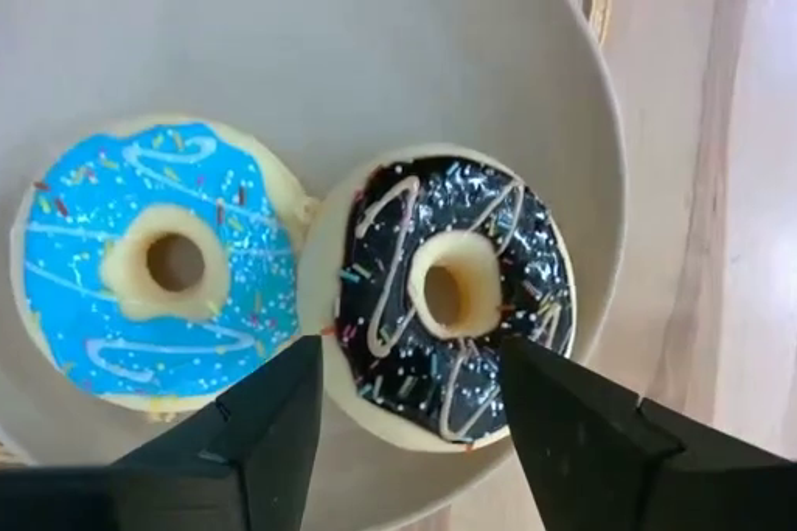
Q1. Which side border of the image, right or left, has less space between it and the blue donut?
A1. left

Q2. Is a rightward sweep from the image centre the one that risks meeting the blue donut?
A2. no

